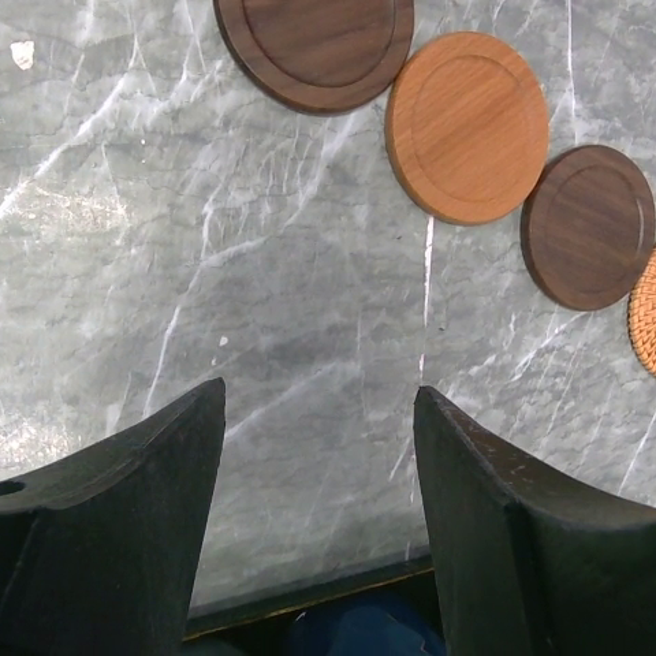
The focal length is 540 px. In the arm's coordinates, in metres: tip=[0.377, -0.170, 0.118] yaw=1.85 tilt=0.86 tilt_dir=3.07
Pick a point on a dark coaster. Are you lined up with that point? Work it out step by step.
Dark coaster: at (316, 43)
Spot straight below the gripper: (247, 350)
Offset right in the image ≈ 0.028 m
Offset up in the image ≈ 0.135 m
Image right, in the arm's axes = (cos(yaw), sin(yaw)) = (cos(1.85), sin(1.85)) = (-0.276, 0.961)
Image up, in the arm's axes = (-sin(yaw), cos(yaw)) = (-0.961, -0.276)
Move = offset right * image right + offset up * image up = 0.028 * (-0.276, 0.961) + 0.135 * (-0.961, -0.276) = (-0.137, -0.010) m
New position = tip + move = (0.377, -0.170) + (-0.137, -0.010) = (0.240, -0.180) m
Length of the move = sqrt((-0.137)^2 + (-0.010)^2) = 0.137 m
Lined up (within 0.02 m)? 0.137 >= 0.02, so no
